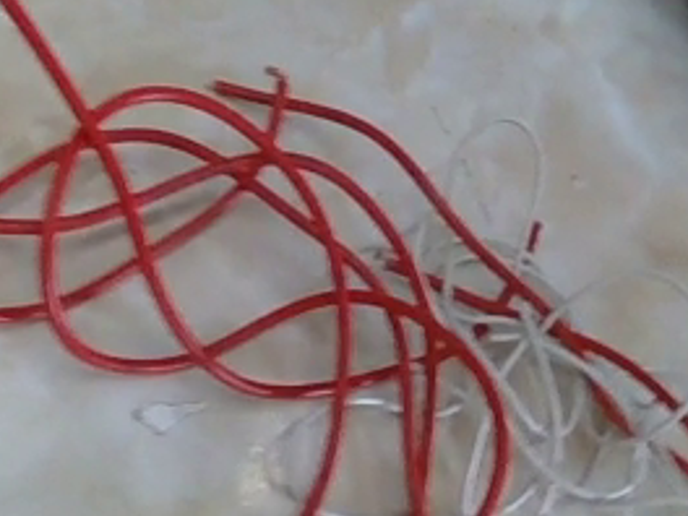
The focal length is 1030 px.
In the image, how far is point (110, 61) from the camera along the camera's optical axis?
0.822ft

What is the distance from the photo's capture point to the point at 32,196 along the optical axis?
22.5cm

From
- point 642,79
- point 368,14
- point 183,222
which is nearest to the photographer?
point 183,222

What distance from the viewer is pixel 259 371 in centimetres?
23.4

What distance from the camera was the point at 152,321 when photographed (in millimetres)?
226

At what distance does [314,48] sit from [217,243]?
0.07 meters

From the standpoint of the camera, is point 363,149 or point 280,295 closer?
point 280,295

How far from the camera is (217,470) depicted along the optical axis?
0.22 m

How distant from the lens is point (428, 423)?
0.790 ft

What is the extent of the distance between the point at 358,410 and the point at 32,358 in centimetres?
7.6

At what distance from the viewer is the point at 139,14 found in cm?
26.1

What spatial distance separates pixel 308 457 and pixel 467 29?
0.15 metres

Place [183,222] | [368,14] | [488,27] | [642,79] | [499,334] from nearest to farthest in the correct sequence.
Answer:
[183,222] < [499,334] < [368,14] < [488,27] < [642,79]

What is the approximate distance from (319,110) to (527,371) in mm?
86

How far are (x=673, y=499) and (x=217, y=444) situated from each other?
0.417 ft

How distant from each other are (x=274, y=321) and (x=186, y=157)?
47 mm

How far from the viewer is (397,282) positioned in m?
0.26

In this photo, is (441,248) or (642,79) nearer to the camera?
(441,248)

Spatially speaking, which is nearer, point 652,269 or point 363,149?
point 363,149

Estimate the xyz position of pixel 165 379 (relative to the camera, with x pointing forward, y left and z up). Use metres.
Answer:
(0.222, 0.039, -0.026)

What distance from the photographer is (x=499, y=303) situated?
269 millimetres

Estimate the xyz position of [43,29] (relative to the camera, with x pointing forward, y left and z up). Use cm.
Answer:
(24.5, 7.3, 5.5)

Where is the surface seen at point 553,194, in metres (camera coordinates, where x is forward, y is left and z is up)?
(0.303, -0.061, 0.019)
